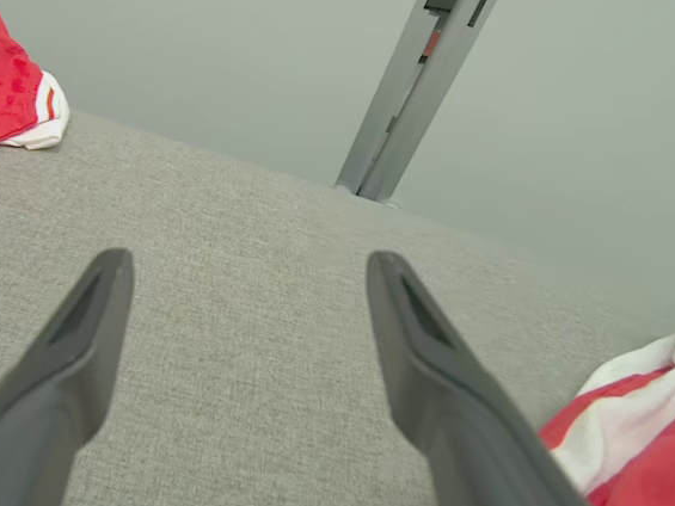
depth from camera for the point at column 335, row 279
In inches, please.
12.6 inches
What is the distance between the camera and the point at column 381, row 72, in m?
0.676 meters
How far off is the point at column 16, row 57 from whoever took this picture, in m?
0.345 meters
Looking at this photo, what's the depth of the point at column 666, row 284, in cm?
89.4 centimeters
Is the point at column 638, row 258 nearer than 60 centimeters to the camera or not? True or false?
False
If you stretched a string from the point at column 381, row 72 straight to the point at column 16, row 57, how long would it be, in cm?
42.6 centimeters
